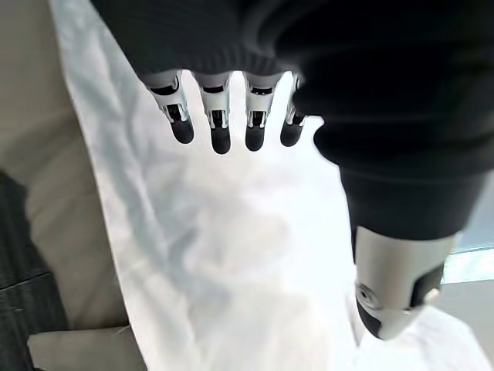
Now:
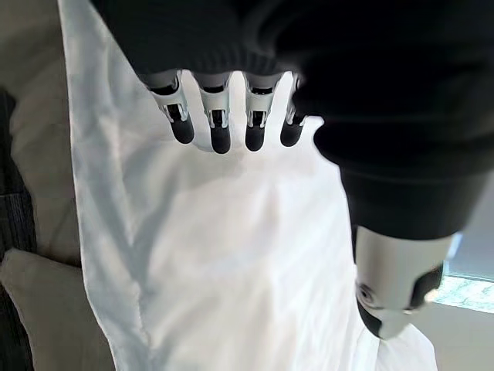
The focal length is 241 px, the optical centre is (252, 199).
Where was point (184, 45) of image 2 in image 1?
on the gripper
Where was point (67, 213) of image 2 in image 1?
[94, 277]
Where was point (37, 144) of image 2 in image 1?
[56, 221]
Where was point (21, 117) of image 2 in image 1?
[38, 203]
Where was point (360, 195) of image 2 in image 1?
on the gripper
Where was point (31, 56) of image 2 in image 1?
[42, 148]
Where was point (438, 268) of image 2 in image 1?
on the gripper
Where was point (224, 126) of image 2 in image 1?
on the gripper
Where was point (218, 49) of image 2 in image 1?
on the gripper
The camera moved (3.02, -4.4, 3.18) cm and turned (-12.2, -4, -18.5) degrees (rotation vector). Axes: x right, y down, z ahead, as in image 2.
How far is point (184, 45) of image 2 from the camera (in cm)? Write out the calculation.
In image 1: it moves with the camera, so can't triangulate
Depth by eye ≈ 6.4 cm
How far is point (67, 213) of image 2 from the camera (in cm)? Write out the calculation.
In image 1: (94, 277)
Lens distortion: small
With the camera's turn undone = (94, 277) rotated by (12.2, 4, 18.5) degrees = (113, 175)
Shift in x = 113 − 67 = 46 px
Pixels from centre = 113 − 252 = -139 px
Depth = (focal length × move right − pixels from centre × move ahead) ÷ shift = (241 × 3.02 − (-139) × 3.18) ÷ 46 = (727.82 − (-442.02)) ÷ 46 = 1169.84 ÷ 46 = 25.4 cm
